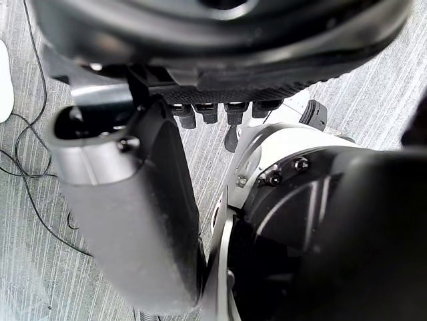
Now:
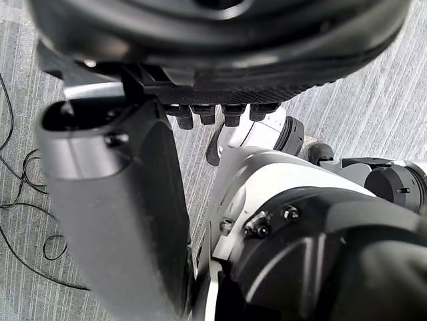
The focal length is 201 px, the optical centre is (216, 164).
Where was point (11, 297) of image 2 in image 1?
[35, 260]
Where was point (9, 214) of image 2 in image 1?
[39, 184]
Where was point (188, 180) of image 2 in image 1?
[204, 165]
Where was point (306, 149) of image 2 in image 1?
hidden
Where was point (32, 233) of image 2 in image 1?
[58, 203]
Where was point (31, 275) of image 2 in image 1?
[55, 242]
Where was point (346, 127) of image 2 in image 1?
[374, 121]
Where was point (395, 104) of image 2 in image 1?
out of view
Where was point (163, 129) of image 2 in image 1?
on the gripper
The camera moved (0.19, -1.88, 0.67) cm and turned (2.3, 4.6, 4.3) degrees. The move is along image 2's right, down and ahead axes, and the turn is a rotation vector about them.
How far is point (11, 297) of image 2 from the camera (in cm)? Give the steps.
In image 1: (35, 260)
Lens distortion: too large to triangulate
Estimated depth: about 80.0 cm
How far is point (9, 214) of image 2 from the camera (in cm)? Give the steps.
In image 1: (39, 184)
Lens distortion: small
Corrected for the turn = (39, 184) rotated by (-2.3, -4.6, -4.3) degrees = (9, 209)
Shift in y = 209 - 214 = -5 px, too small to triangulate
Estimated depth: about 73.3 cm
